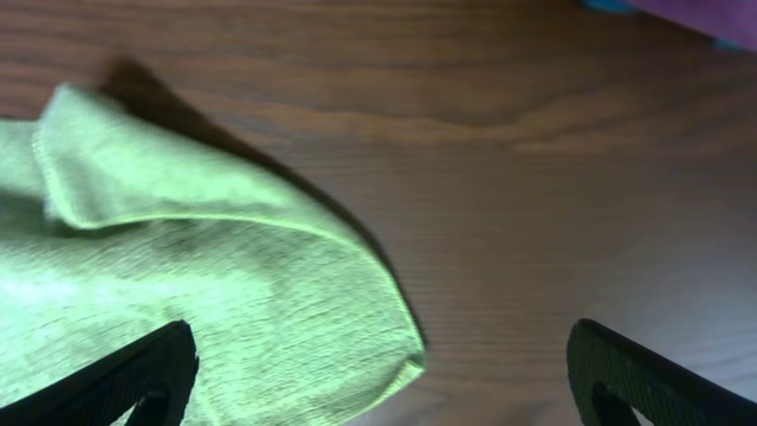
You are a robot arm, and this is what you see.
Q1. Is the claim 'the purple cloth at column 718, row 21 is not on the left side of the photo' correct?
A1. Yes

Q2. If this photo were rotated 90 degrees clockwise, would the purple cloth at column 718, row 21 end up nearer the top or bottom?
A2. Bottom

